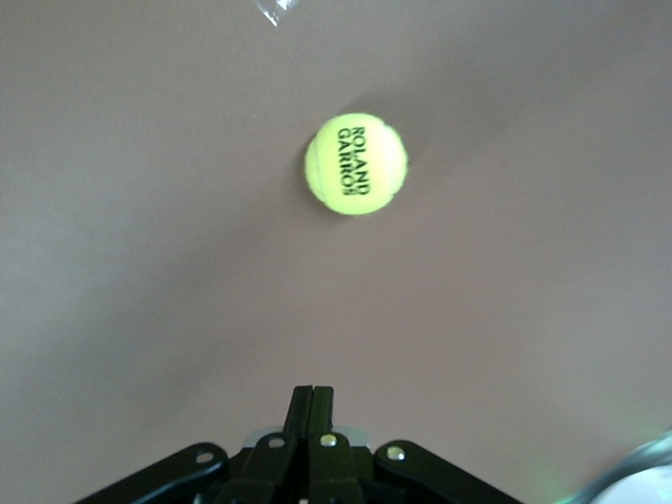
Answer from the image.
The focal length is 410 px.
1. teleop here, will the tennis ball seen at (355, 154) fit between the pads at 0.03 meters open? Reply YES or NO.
NO
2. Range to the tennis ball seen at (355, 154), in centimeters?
roughly 25.2 centimeters
